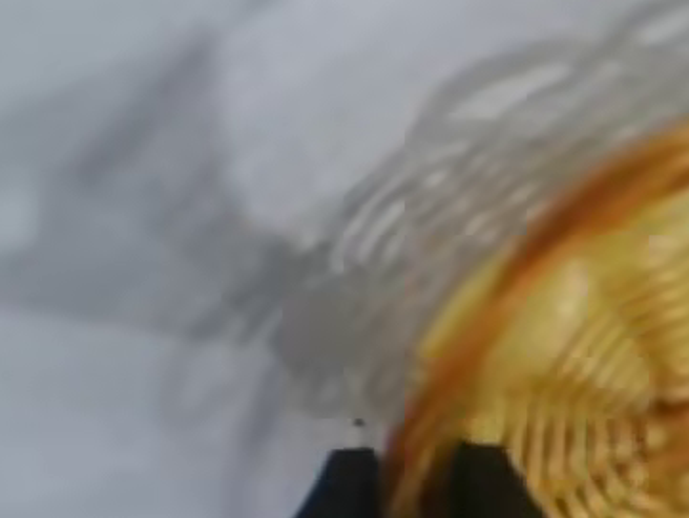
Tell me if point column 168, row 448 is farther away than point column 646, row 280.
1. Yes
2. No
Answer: 1.
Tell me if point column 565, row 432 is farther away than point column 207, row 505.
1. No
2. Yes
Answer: 1.
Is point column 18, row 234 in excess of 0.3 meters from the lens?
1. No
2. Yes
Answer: 1.
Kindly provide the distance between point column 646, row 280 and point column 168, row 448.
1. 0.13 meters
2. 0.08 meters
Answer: 2.
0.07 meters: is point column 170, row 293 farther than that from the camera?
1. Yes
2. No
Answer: 1.
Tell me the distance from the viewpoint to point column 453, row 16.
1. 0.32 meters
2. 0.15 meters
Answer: 2.
